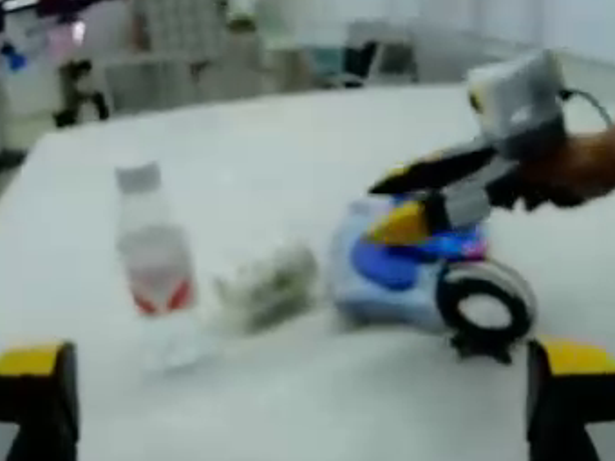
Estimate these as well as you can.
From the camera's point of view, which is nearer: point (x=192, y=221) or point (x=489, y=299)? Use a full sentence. Between point (x=192, y=221) and point (x=489, y=299), the one that comes first in depth is point (x=489, y=299).
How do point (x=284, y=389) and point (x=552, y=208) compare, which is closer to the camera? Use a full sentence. Out of point (x=284, y=389) and point (x=552, y=208), closest to the camera is point (x=284, y=389).
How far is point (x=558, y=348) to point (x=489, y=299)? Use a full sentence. The distance separating point (x=558, y=348) and point (x=489, y=299) is roughly 0.308 m.
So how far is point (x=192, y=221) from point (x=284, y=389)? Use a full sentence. The distance from point (x=192, y=221) to point (x=284, y=389) is 0.304 m.
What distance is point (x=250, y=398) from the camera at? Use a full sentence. The range from the camera to point (x=250, y=398) is 0.281 m.
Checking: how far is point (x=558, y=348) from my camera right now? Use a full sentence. The z-distance from the camera to point (x=558, y=348) is 0.092 m.
